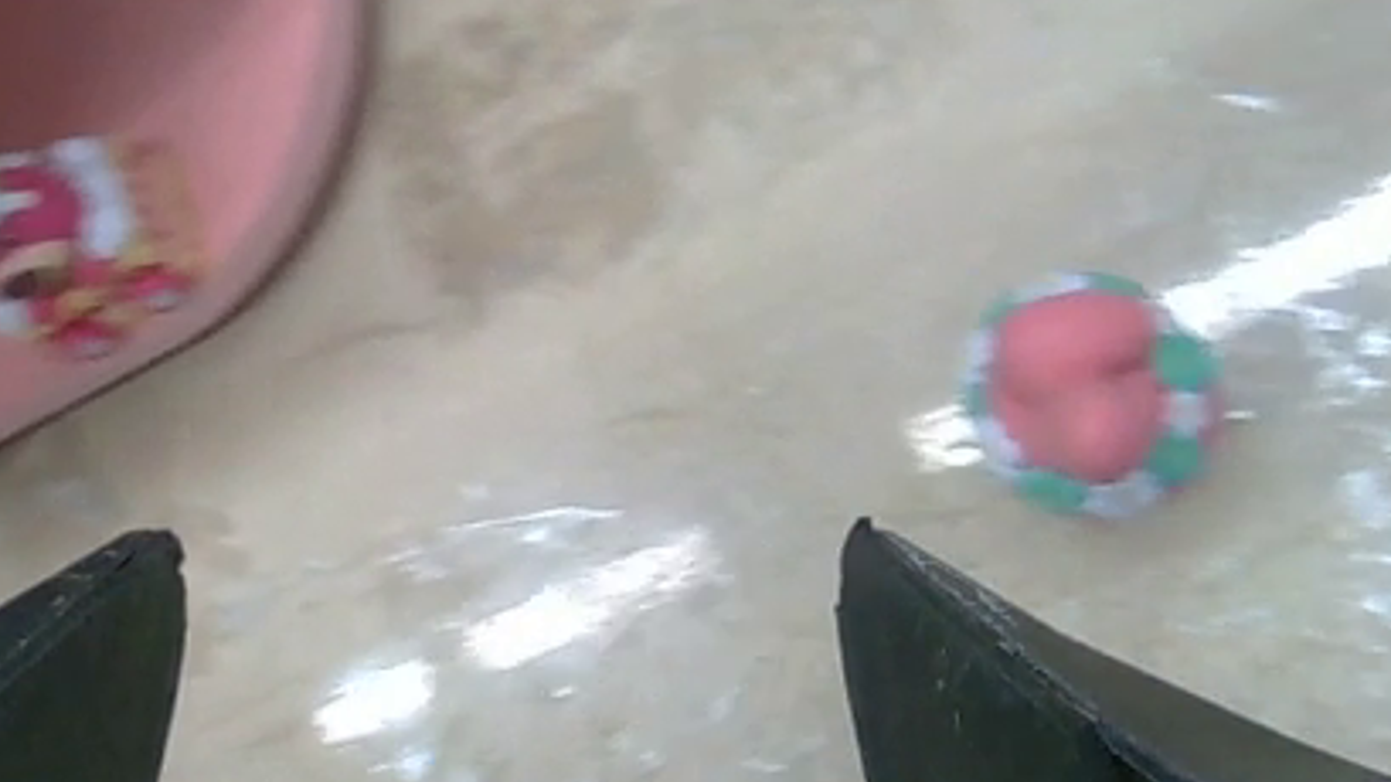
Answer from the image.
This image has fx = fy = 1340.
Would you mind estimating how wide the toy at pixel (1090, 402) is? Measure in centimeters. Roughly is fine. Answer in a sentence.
The toy at pixel (1090, 402) is approximately 4 centimeters in width.

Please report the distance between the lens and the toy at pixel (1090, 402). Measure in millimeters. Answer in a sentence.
Relative to the camera, the toy at pixel (1090, 402) sits at a depth of 212 millimeters.

